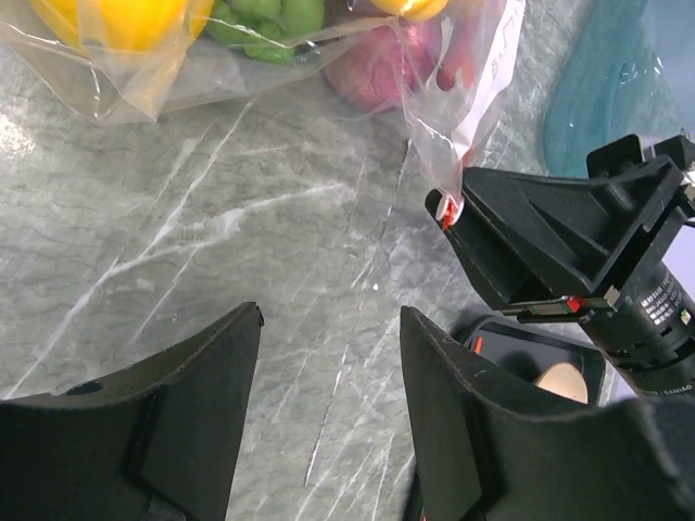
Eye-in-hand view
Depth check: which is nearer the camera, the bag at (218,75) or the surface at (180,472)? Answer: The surface at (180,472)
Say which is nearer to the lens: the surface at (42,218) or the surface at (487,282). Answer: The surface at (42,218)
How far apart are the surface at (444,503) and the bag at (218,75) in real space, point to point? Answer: 22 centimetres
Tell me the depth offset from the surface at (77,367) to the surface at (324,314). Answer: 9 centimetres
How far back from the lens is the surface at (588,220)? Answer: 21 centimetres
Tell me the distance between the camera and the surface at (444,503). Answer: 8 centimetres
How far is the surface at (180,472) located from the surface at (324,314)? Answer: 20 centimetres
